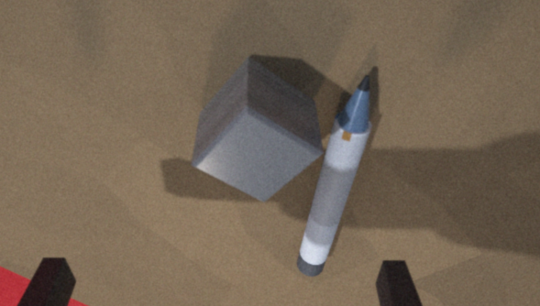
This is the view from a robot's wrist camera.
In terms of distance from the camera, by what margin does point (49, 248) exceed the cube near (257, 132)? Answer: 8.1 cm.
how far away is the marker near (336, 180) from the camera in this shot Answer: 15.5 cm.
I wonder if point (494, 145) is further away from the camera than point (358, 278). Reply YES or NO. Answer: NO.
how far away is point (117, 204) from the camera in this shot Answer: 18.0 cm.
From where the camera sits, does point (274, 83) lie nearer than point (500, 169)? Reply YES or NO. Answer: YES.
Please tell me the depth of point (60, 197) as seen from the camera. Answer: 17.7 cm.
